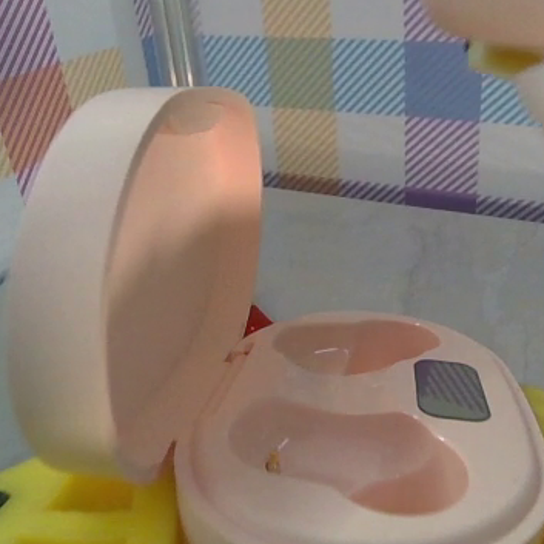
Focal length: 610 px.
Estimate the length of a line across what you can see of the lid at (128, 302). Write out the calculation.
Real size ≈ 3.5 cm
Edge pixels: (100, 473), (164, 89)
Size in the image = √((164 − 100)² + (473 − 89)²) = 389 px
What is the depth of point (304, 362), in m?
0.089
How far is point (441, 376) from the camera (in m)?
0.077
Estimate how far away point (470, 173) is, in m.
0.706
